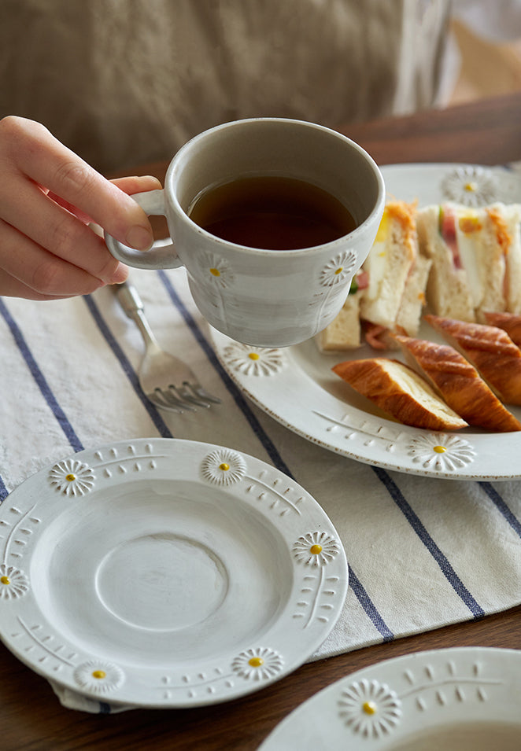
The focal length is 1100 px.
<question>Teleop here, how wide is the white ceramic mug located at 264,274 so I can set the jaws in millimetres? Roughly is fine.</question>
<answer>88 millimeters or so.</answer>
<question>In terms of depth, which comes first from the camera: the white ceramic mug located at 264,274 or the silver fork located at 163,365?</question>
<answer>The white ceramic mug, by the look of it.</answer>
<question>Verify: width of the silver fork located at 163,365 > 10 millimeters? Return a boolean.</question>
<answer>True</answer>
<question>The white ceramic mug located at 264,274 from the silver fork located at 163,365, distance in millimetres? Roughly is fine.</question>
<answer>It's about 164 millimeters.</answer>
